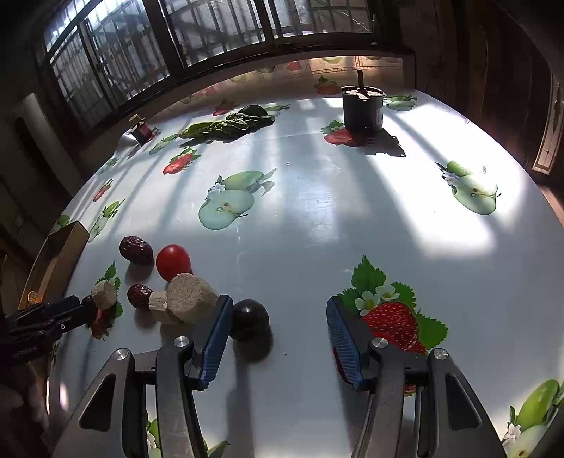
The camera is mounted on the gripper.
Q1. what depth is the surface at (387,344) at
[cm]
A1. The depth is 7.0 centimetres.

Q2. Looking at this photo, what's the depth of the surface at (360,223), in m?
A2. 0.163 metres from the camera.

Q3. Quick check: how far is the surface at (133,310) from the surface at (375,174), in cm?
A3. It's about 26.8 centimetres.

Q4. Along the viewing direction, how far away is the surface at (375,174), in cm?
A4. It's about 19.6 centimetres away.

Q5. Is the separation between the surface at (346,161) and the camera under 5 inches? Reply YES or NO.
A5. NO.

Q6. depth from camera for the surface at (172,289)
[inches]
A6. Close to 5.1 inches.

